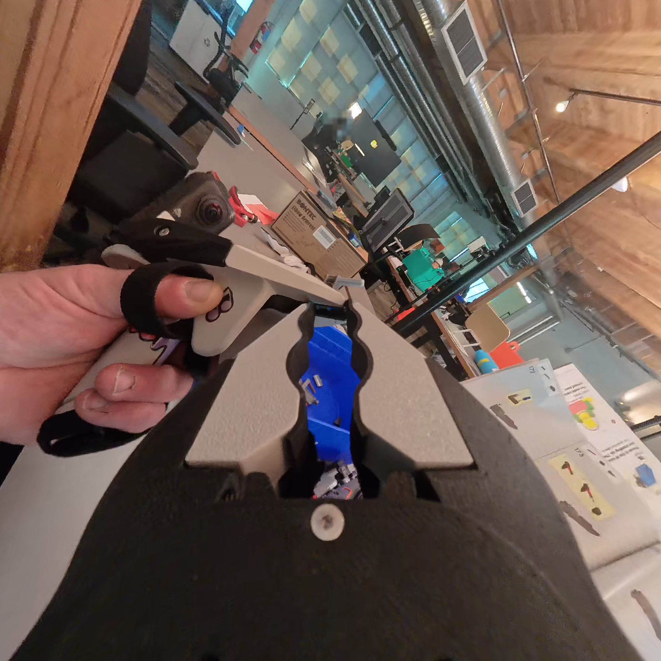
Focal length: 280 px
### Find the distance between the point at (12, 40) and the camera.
approx. 248 mm

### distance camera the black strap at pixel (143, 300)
approx. 129 mm

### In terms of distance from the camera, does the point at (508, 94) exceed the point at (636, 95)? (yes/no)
yes

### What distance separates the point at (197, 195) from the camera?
approx. 211 mm

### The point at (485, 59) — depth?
approx. 3487 mm

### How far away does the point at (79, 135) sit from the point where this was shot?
approx. 382 mm

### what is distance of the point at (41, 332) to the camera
approx. 126 mm

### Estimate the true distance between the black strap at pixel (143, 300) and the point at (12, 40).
approx. 337 mm

